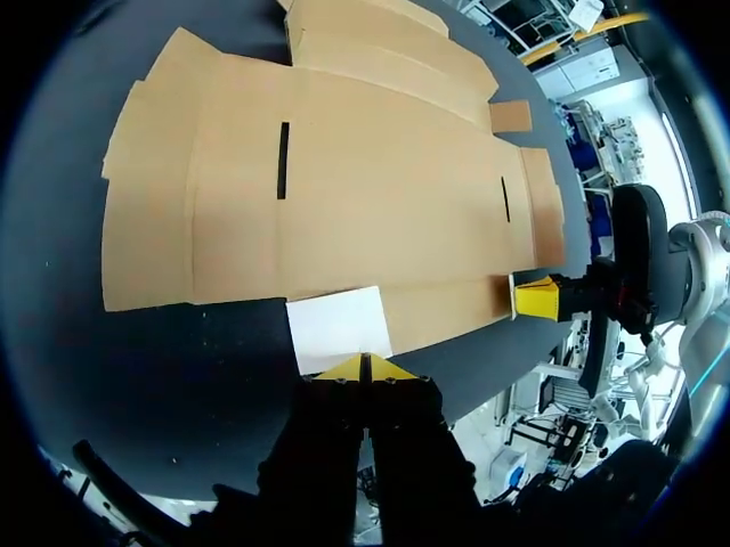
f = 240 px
Judging from the image, how far is point [274, 367] from the small white flap shows near [339, 326] (cm)? Roughly is fine.
=> distance from point [274, 367] to the small white flap shows near [339, 326] is roughly 4 cm
Identify the one closer to the camera: point [413, 195] or the small white flap shows near [339, 326].
=> Of point [413, 195] and the small white flap shows near [339, 326], the shallower in depth is the small white flap shows near [339, 326].
In this picture, how far from the camera is point [268, 359] (cm)? Roughly is fine.
=> In camera coordinates, point [268, 359] has a depth of 10 cm.
Depth reading at point [274, 367] (cm)? Roughly is fine.
=> The z-distance from the camera to point [274, 367] is 10 cm.
